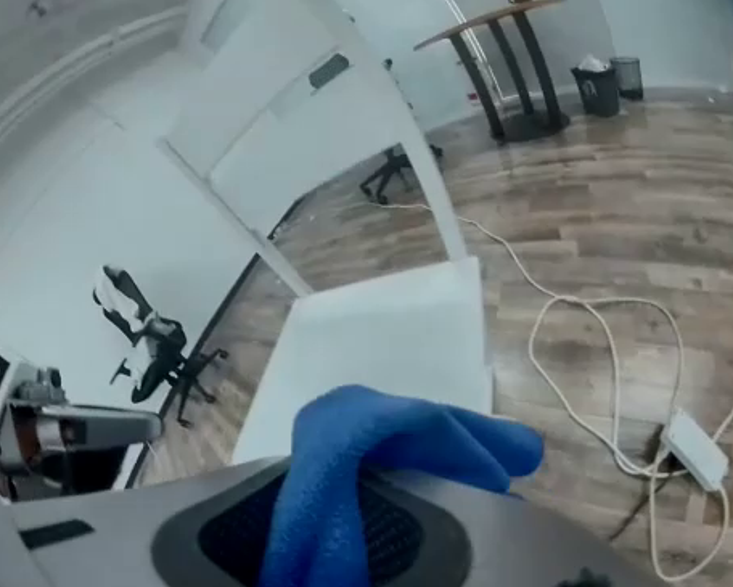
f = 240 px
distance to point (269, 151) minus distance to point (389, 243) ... -1029 millimeters
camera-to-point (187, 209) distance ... 2027 millimeters
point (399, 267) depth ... 1154 millimeters
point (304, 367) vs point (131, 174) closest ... Point (304, 367)
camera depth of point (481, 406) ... 226 millimeters
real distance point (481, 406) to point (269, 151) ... 408 millimeters
